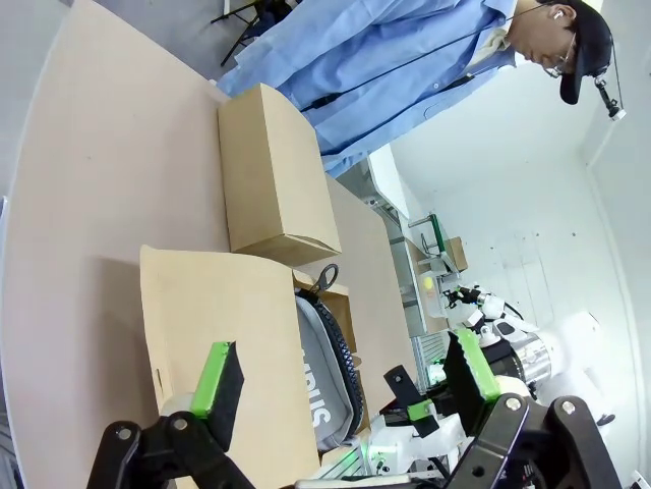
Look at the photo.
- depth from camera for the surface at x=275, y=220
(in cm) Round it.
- 46 cm
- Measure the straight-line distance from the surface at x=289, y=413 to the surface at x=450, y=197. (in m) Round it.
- 3.68 m
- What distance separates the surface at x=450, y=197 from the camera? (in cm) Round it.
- 370 cm
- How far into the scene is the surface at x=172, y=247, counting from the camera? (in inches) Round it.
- 15 in
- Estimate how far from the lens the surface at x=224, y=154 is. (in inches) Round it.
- 20 in
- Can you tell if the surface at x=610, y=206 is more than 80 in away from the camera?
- yes
